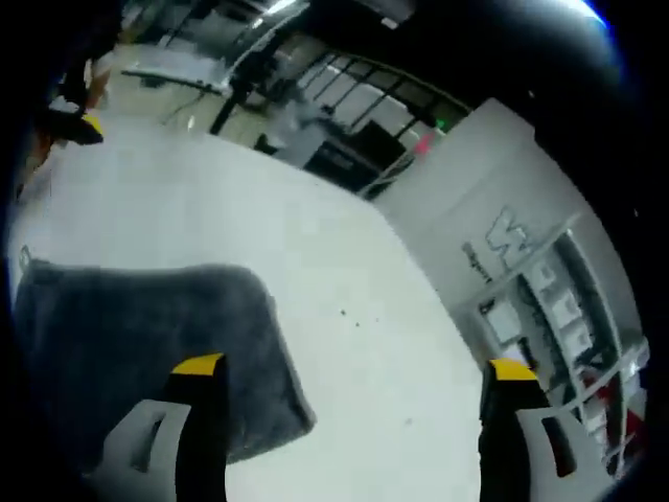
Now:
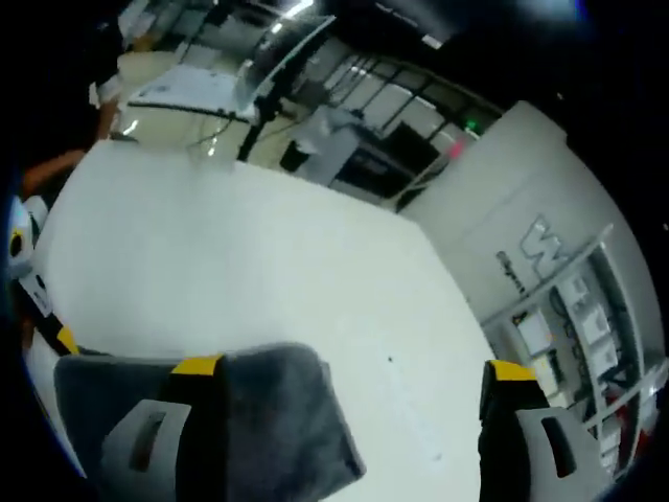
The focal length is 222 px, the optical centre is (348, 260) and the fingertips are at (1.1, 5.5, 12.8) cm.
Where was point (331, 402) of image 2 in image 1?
[274, 334]
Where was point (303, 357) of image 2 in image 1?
[247, 280]
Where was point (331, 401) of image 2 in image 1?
[274, 333]
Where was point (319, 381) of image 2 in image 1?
[260, 306]
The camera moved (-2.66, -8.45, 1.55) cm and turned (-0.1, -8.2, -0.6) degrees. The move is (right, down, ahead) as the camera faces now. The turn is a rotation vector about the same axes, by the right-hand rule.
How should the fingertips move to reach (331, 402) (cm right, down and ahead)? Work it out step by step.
In image 1: (274, 334)
Lens distortion: too large to triangulate
Estimated depth ~ 20.9 cm
Right of the camera ~ -1.8 cm
Down from the camera ~ 15.6 cm
Offset = (right, down, depth) - fingertips = (-1.8, 15.6, 20.9) - (1.1, 5.5, 12.8) = (-2.9, 10.1, 8.1) cm
Between the fingers? no
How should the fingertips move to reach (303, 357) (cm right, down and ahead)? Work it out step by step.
In image 1: (247, 280)
Lens distortion: too large to triangulate
Estimated depth ~ 22.1 cm
Right of the camera ~ -4.8 cm
Down from the camera ~ 10.4 cm
Offset = (right, down, depth) - fingertips = (-4.8, 10.4, 22.1) - (1.1, 5.5, 12.8) = (-5.9, 4.9, 9.3) cm
Between the fingers? no
